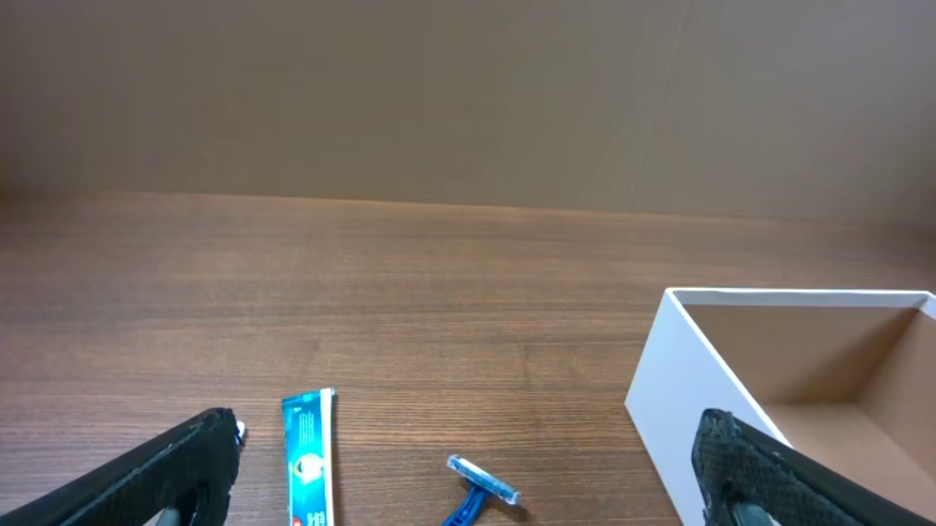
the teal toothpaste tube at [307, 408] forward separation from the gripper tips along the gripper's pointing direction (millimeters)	161
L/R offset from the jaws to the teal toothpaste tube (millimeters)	103 to the left
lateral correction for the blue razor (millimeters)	12 to the right
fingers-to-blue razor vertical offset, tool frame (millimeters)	150 down
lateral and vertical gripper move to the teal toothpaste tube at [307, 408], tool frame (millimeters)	103 to the left, 144 down
